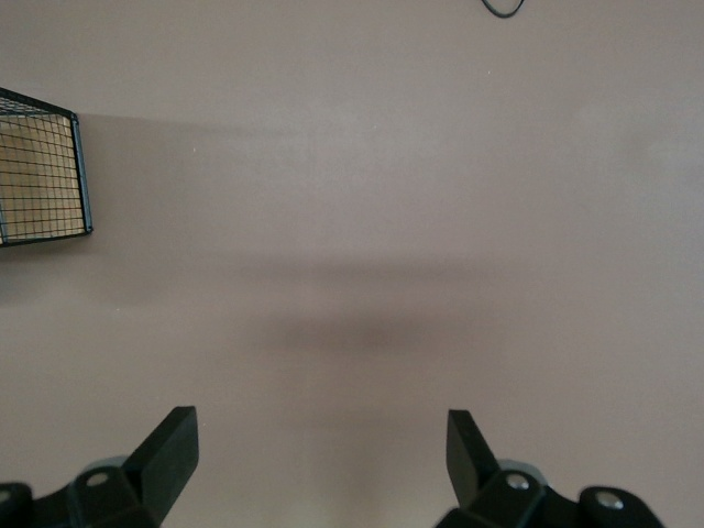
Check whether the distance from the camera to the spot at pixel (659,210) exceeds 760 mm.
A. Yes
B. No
B
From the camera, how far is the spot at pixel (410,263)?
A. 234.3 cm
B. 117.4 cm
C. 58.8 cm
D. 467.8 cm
C
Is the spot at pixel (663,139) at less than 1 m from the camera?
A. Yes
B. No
A
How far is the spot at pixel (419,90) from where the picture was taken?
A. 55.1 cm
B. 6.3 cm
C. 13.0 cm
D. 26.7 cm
A
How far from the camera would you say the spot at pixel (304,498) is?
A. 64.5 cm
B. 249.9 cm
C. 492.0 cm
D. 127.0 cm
A
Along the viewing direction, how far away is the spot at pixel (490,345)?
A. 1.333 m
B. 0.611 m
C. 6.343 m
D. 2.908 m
B
